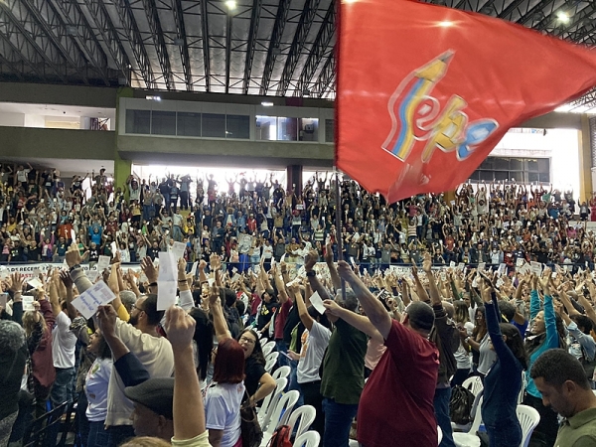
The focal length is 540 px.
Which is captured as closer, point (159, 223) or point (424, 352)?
point (424, 352)

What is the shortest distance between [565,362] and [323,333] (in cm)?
291

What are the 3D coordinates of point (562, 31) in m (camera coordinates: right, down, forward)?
(9.56, -6.94, 19.56)

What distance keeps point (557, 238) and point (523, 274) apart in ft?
47.0

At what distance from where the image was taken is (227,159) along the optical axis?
27.5 m

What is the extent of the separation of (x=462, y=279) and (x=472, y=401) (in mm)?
5679

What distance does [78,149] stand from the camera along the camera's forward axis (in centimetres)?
2584

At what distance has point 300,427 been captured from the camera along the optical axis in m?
3.96

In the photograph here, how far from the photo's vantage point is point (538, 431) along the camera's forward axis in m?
4.77

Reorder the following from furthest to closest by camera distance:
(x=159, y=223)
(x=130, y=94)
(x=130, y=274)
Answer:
(x=130, y=94) → (x=159, y=223) → (x=130, y=274)

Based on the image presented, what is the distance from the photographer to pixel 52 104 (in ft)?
85.2

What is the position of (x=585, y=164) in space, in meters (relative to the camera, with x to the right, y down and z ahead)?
(16.56, -3.40, 31.17)

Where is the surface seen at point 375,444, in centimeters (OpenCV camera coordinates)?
(45, 127, 312)

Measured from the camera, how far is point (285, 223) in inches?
848

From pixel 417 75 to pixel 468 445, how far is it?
3.11 m

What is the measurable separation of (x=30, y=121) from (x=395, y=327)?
2909 cm

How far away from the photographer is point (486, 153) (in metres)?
3.51

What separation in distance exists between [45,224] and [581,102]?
26.4 m

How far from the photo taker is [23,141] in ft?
83.0

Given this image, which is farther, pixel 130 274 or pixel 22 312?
pixel 130 274

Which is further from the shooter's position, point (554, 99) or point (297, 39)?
point (297, 39)

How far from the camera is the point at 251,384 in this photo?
13.1ft

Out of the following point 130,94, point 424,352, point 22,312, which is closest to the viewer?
point 424,352
